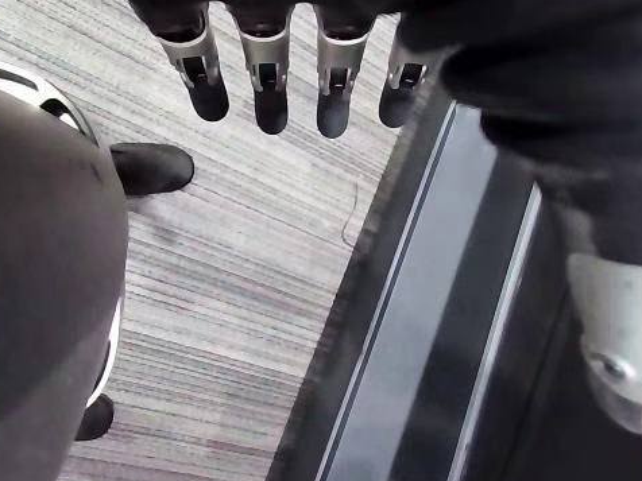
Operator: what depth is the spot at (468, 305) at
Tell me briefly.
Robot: Estimated at 0.626 m.
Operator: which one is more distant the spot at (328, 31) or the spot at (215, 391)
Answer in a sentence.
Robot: The spot at (215, 391) is further.
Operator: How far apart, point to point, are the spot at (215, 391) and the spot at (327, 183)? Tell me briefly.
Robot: 0.366 m or so.
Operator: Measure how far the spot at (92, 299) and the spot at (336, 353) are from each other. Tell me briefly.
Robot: roughly 0.547 m
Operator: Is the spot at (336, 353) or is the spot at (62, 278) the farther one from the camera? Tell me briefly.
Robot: Probably the spot at (336, 353).
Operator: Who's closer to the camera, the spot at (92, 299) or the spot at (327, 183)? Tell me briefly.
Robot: The spot at (92, 299), by the look of it.
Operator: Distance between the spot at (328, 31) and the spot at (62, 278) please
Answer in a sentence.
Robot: It comes to 0.103 m.
